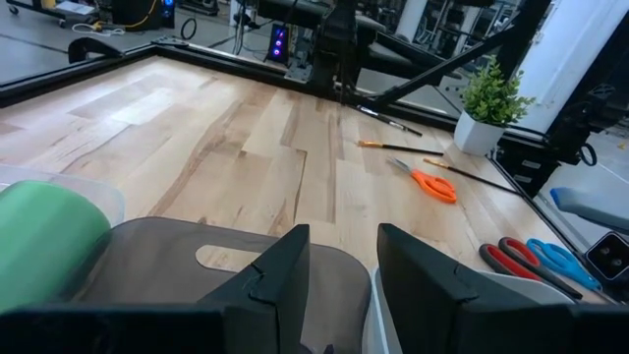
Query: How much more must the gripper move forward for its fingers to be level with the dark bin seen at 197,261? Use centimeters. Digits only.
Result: 12
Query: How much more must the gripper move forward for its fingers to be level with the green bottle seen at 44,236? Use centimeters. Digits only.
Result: 6
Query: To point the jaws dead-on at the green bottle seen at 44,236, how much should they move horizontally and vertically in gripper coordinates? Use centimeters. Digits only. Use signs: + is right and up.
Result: -17, -4
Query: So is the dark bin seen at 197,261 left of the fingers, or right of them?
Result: left
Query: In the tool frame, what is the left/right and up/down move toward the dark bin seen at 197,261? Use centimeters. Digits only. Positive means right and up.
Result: -11, -9
